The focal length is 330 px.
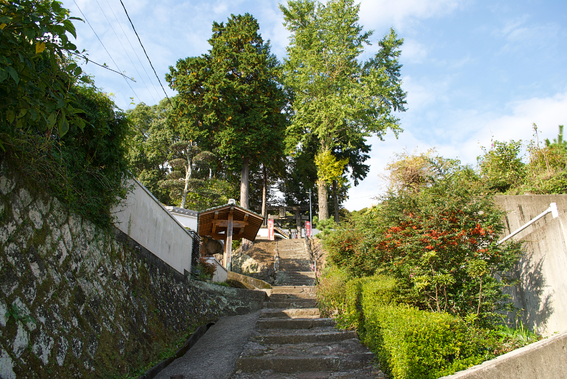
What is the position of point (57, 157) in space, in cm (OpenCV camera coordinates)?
(-255, -36, 368)

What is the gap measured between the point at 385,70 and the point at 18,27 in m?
20.9

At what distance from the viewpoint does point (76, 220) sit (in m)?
4.10

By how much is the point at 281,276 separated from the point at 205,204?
8.87 m

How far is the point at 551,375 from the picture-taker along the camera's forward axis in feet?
12.9

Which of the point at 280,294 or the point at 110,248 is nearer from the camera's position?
the point at 110,248

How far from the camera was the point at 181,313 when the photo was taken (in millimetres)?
6953

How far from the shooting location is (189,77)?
64.4ft

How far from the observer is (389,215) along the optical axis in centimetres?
579

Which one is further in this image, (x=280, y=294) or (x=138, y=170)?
(x=138, y=170)

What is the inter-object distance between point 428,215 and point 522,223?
4.29 m

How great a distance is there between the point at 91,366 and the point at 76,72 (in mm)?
3069

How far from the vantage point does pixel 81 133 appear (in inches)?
168

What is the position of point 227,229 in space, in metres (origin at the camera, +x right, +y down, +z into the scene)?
(-2.42, 1.73, 14.18)

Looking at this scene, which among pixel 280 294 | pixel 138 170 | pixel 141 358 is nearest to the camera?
pixel 141 358

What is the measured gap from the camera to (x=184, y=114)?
20016 mm

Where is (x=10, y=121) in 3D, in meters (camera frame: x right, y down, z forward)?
(-2.04, -0.51, 2.44)

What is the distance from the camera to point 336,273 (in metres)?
8.36

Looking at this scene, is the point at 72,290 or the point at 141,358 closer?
the point at 72,290

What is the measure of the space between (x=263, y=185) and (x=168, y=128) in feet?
27.0

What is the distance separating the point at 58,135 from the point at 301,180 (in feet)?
73.6

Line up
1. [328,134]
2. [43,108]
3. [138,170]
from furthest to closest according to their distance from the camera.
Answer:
[138,170] → [328,134] → [43,108]

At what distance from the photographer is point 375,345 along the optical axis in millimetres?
4801
